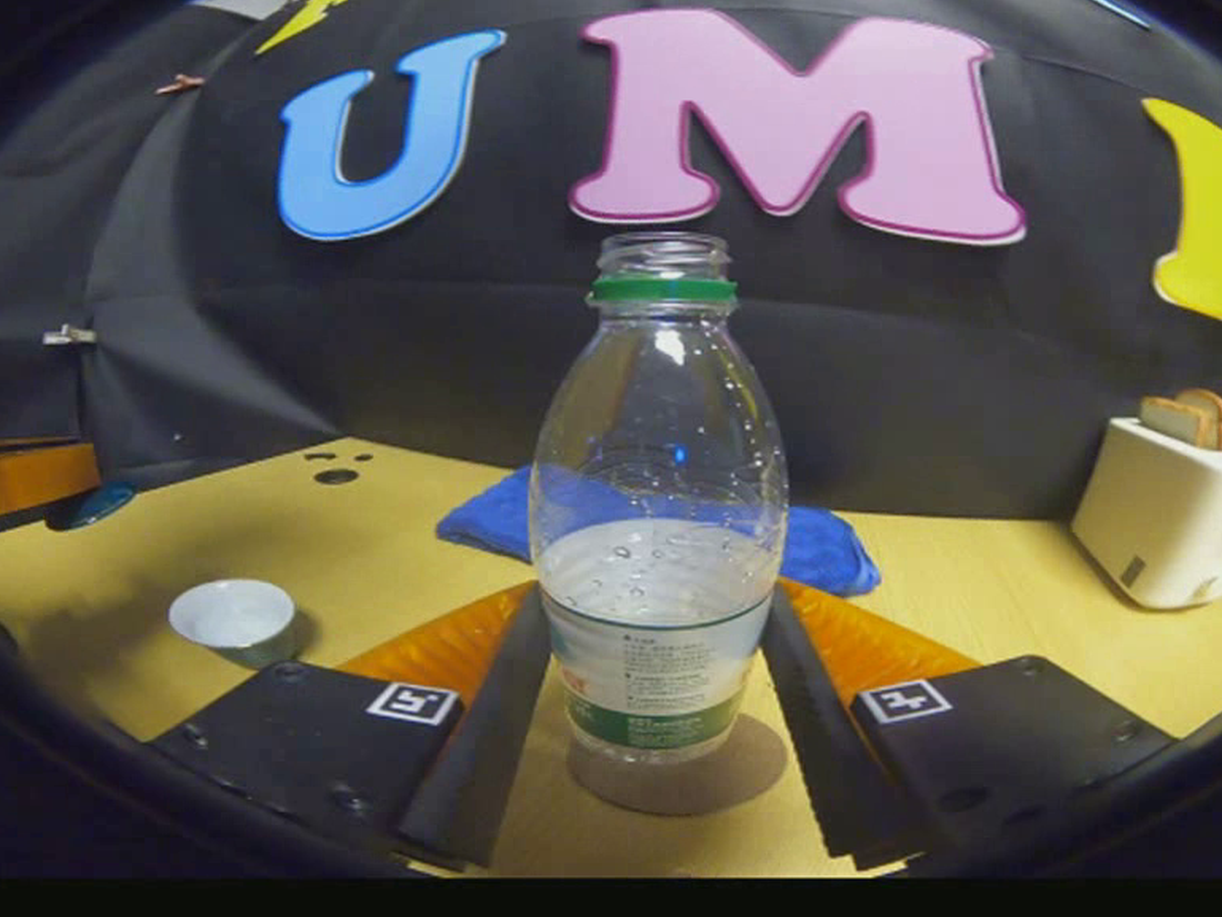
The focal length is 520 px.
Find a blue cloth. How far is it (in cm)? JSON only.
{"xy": [825, 561], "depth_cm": 35.9}
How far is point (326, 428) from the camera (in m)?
0.59
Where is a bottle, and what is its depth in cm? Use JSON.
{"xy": [657, 493], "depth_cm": 10.7}
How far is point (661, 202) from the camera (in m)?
0.44
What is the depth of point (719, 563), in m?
0.11
